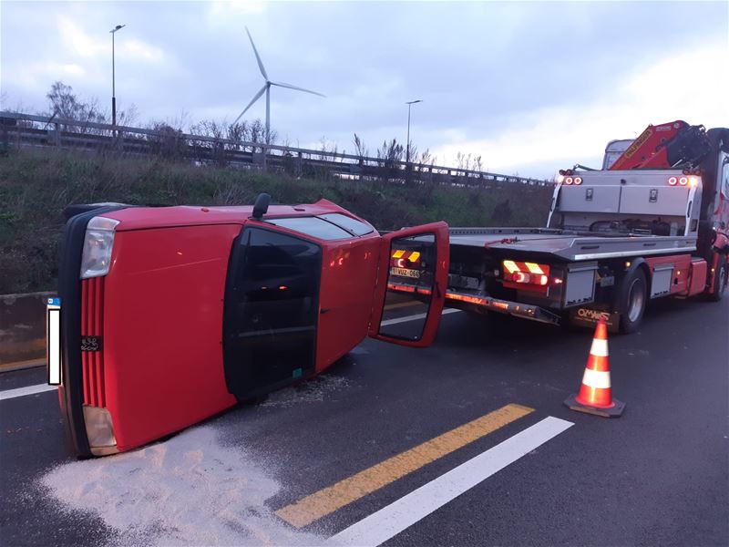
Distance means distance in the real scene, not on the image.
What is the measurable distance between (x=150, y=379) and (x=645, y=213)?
909 centimetres

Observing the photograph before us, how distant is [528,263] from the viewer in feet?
20.5

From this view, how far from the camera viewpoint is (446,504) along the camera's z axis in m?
3.32

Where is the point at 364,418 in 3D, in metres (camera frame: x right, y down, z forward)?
(0.00, 1.17, 4.55)

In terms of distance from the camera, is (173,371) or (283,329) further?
(283,329)

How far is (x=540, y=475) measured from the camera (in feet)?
12.2

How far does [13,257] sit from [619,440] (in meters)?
6.75

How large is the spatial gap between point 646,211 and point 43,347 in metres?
9.40

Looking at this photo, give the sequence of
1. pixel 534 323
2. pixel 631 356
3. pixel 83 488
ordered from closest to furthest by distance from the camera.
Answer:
pixel 83 488 < pixel 631 356 < pixel 534 323

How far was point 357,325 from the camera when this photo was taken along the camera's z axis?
18.2 feet

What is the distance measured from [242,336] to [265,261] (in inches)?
23.0

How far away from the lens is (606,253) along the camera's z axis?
671 cm

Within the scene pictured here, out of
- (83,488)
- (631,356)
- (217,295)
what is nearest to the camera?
(83,488)

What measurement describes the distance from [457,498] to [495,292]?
3.57 metres

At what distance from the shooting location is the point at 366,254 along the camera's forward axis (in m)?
5.39

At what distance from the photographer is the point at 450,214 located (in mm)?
18812

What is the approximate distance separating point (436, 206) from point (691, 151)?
30.4 feet

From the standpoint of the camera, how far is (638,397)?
207 inches

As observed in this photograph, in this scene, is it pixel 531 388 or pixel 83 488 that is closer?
pixel 83 488

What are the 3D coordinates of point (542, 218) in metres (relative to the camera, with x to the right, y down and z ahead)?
(6.88, -2.13, 21.86)

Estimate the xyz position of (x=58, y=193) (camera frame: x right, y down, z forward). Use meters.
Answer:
(-5.00, -1.30, 9.27)

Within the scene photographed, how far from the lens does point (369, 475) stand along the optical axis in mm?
3627

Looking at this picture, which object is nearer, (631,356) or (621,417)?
(621,417)
